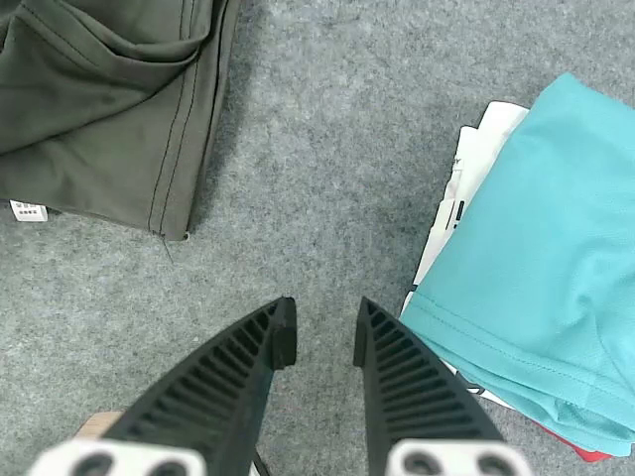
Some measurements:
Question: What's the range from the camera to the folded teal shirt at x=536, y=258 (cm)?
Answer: 23.5 cm

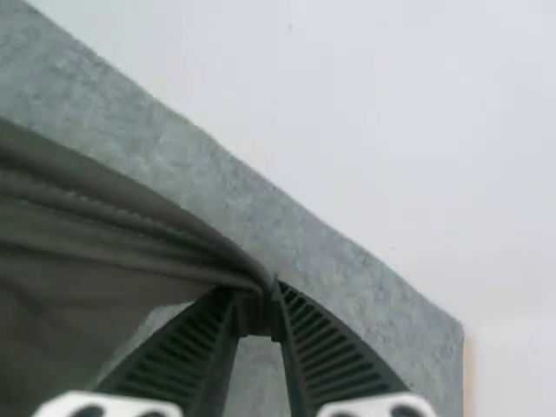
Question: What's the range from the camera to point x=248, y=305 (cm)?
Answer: 12.1 cm

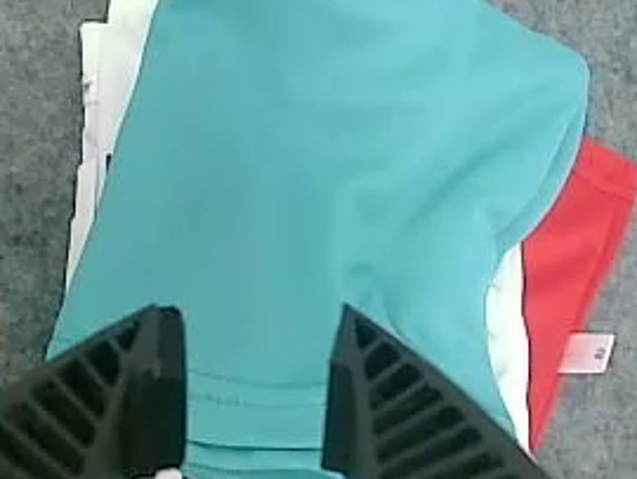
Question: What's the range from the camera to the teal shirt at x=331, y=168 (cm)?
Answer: 31.7 cm

